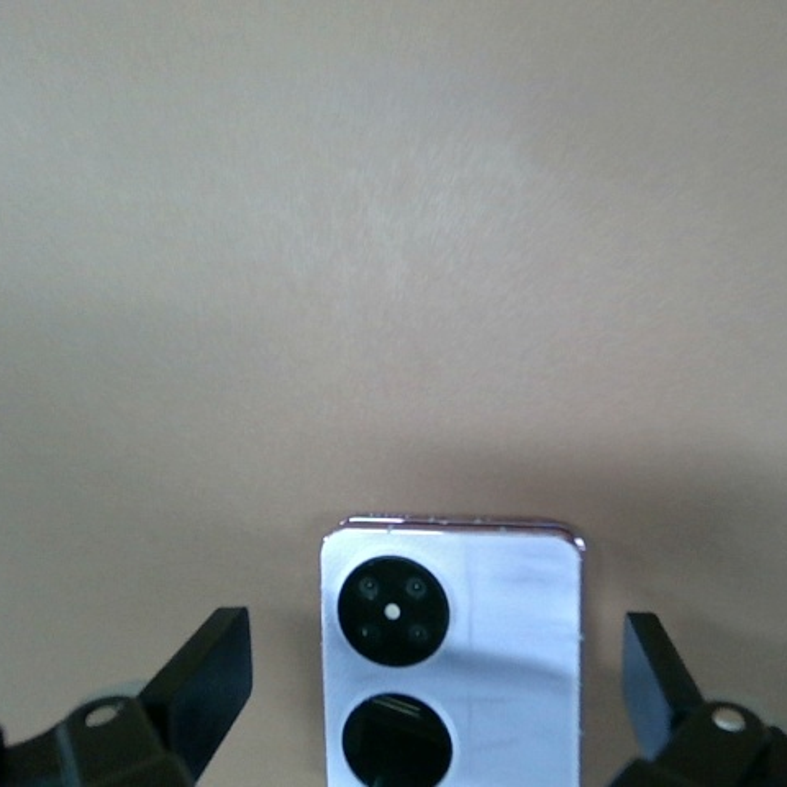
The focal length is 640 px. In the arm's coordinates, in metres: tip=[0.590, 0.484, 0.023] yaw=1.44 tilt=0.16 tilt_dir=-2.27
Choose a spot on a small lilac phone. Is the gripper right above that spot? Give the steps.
Small lilac phone: pixel (453, 656)
Where the gripper would land: (450, 611)
Gap right in the image ≈ 0.001 m
Gap up in the image ≈ -0.013 m
Image right, in the arm's axes = (cos(yaw), sin(yaw)) = (cos(1.44), sin(1.44)) = (0.130, 0.991)
Image up, in the arm's axes = (-sin(yaw), cos(yaw)) = (-0.991, 0.130)
Move = gap right × image right + gap up × image up = 0.001 × (0.130, 0.991) + (-0.013) × (-0.991, 0.130) = (0.013, -0.001) m
Goal = tip + move = (0.590, 0.484) + (0.013, -0.001) = (0.603, 0.483) m
Distance to move = √(0.013² + (-0.001)²) = 0.013 m
Lined up (within 0.02 m)? 0.013 < 0.02, so yes
